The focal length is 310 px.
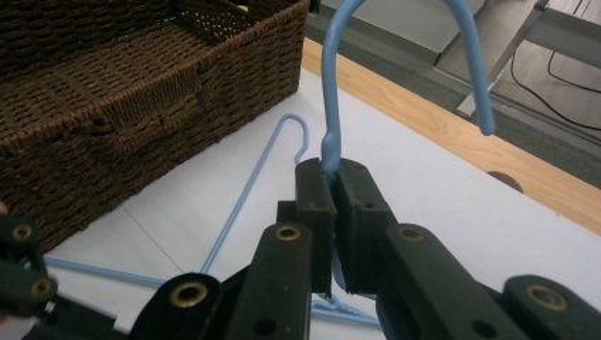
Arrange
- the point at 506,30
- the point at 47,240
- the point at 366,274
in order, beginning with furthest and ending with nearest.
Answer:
1. the point at 506,30
2. the point at 47,240
3. the point at 366,274

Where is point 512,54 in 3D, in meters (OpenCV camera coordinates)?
(0.995, -0.539, 1.431)

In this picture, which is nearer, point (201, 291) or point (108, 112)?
point (201, 291)

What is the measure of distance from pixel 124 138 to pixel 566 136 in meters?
1.80

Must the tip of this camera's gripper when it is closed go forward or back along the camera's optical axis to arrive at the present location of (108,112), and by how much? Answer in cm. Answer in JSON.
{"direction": "forward", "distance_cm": 10.9}

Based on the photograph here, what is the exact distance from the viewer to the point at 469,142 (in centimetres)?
41.4

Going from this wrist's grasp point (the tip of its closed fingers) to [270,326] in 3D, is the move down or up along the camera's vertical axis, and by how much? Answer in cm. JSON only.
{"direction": "down", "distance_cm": 1.8}

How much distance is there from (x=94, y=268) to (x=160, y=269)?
0.175 ft

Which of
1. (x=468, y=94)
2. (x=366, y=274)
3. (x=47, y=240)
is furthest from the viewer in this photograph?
(x=468, y=94)

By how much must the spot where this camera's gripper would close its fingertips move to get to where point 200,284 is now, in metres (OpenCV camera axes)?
(-0.028, 0.015, -0.054)

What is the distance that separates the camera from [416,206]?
319 mm

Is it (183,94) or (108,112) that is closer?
(108,112)

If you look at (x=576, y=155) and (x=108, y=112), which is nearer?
(x=108, y=112)

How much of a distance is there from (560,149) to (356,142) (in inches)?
57.76

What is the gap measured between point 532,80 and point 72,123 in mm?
2076

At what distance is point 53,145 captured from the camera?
20.6 cm

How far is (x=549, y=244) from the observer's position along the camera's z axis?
0.999 ft

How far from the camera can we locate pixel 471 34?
0.404 feet

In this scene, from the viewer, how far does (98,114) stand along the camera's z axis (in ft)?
0.70

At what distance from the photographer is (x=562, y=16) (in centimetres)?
129.9

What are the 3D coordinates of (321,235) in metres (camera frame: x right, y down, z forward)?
(0.005, 0.017, 0.078)

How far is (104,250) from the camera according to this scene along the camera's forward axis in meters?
0.27

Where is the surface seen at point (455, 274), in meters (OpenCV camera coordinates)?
(0.029, 0.020, 0.057)

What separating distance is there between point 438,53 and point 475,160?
1.46 m

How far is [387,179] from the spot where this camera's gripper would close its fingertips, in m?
0.24

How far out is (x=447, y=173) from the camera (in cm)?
34.9

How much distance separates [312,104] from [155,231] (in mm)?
238
